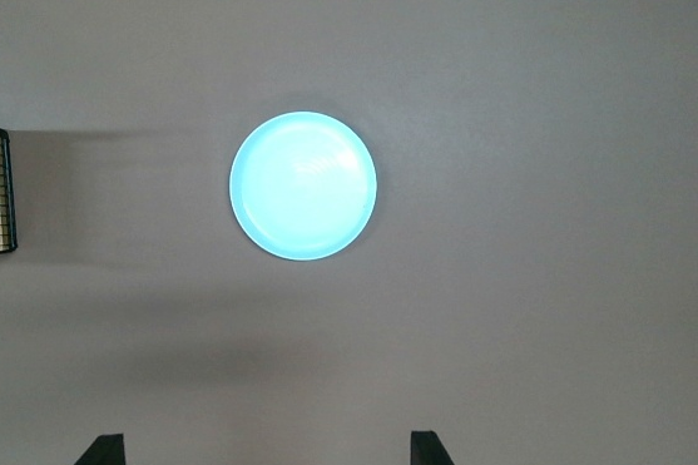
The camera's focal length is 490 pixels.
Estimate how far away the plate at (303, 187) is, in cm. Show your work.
Actual size ≈ 18.7 cm
Edge pixels: (302, 112), (302, 260)
Size in pixels = 260 − 112 = 148 px
Distance = focal length × actual size / size in pixels = 490 × 18.7 / 148 = 61.9 cm
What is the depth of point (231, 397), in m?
0.667
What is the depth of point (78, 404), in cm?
67.4
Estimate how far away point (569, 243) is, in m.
0.629
